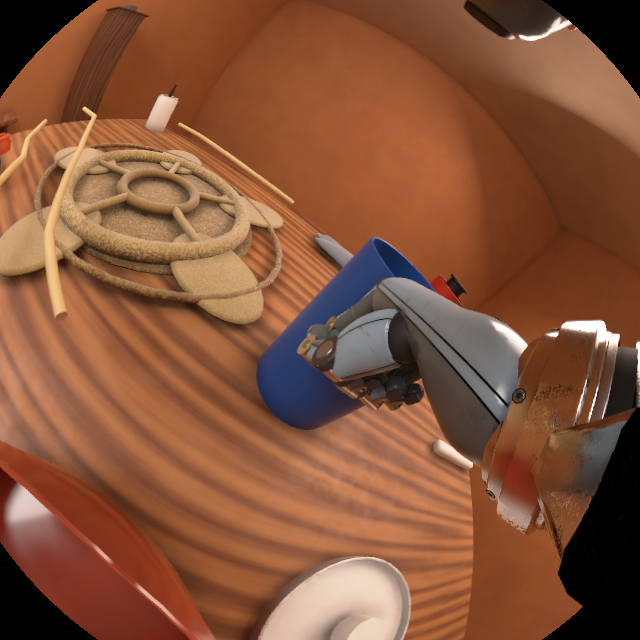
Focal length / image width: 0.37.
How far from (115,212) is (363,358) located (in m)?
0.480

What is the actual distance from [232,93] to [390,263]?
321.2 cm

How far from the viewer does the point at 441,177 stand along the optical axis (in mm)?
1938

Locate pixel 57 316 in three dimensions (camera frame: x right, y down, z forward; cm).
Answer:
(-21.5, -0.3, 10.4)

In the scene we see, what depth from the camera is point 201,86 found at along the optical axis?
1521mm

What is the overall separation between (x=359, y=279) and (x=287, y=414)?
19.3 centimetres

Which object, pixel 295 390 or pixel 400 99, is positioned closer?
pixel 295 390

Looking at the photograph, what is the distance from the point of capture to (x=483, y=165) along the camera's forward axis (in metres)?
1.709

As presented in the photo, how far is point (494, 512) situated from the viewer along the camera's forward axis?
3.175 feet

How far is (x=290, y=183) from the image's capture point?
233.2 cm

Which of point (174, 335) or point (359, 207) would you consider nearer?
point (174, 335)

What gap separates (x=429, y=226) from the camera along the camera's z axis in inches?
89.51

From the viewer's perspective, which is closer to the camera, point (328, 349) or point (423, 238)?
point (328, 349)

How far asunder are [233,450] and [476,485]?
6.912 feet

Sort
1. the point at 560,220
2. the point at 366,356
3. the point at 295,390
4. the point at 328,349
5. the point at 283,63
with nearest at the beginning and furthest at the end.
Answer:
the point at 366,356 < the point at 328,349 < the point at 295,390 < the point at 283,63 < the point at 560,220

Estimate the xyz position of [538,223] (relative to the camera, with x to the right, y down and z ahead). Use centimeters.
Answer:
(267.4, -118.1, 180.6)

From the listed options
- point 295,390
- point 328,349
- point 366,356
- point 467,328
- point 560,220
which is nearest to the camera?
point 467,328

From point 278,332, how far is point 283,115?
2.730 m

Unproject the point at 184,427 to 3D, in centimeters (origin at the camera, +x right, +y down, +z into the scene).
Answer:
(-14.8, 11.8, 20.9)

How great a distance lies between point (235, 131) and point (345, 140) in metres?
1.326

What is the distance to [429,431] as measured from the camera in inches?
19.85

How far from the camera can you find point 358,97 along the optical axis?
163.1 centimetres

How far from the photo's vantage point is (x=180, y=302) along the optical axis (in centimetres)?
30.1
